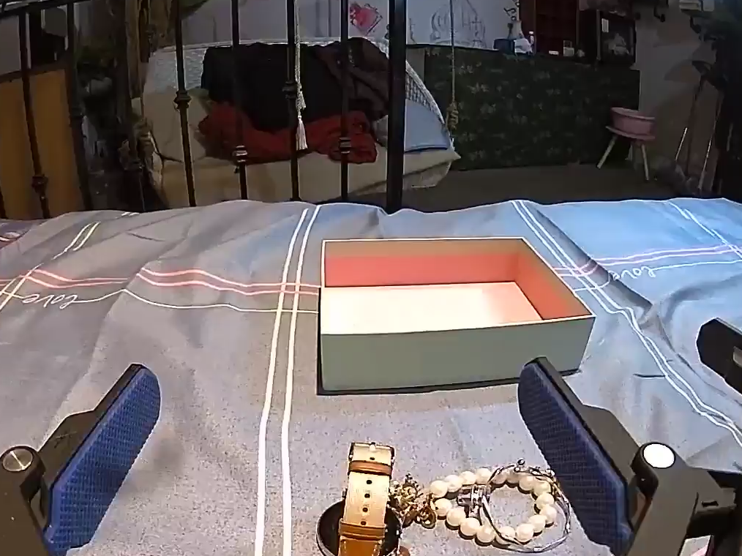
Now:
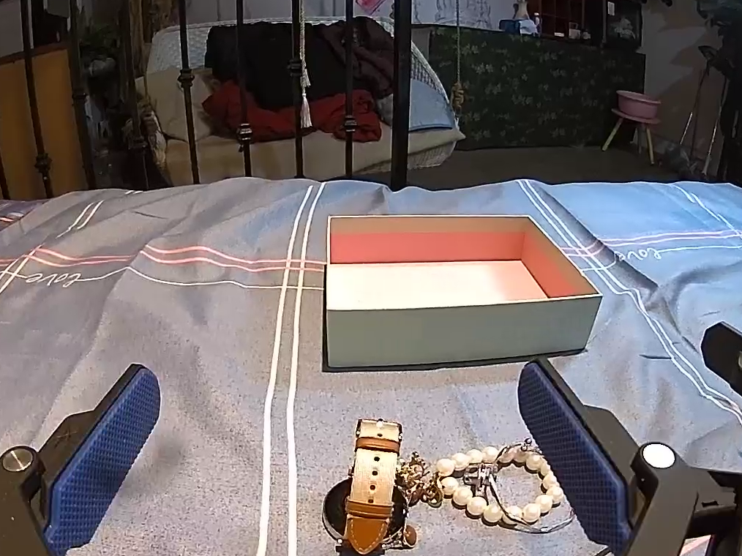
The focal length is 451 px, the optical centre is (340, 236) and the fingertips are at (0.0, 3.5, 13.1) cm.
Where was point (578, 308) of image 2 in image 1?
[572, 329]
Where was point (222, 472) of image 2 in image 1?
[217, 495]
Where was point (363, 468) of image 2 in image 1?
[356, 490]
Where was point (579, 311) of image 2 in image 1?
[573, 332]
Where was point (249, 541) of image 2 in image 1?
out of view
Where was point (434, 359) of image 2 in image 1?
[428, 382]
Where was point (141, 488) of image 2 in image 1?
[139, 495]
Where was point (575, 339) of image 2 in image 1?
[569, 360]
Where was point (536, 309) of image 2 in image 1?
[530, 330]
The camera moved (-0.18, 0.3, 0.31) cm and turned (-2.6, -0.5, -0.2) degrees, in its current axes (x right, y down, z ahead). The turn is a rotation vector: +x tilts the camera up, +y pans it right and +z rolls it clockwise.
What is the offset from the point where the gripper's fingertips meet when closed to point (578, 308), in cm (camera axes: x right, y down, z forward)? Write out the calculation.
Match in image 1: (572, 329)
Lens distortion: too large to triangulate
Depth by eye ≈ 28.4 cm
Right of the camera ≈ 16.9 cm
Down from the camera ≈ 5.1 cm
From the fingertips = (right, down, depth) − fingertips = (16.9, 5.1, 28.4) − (0.0, 3.5, 13.1) = (16.9, 1.6, 15.3) cm
Is that point where the fingertips would close? no
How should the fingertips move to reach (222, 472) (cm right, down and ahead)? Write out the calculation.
Match in image 1: (217, 495)
Lens distortion: too large to triangulate
Depth by eye ≈ 20.6 cm
Right of the camera ≈ -6.1 cm
Down from the camera ≈ 12.4 cm
From the fingertips = (right, down, depth) − fingertips = (-6.1, 12.4, 20.6) − (0.0, 3.5, 13.1) = (-6.1, 8.9, 7.5) cm
Is that point where the fingertips would close? no
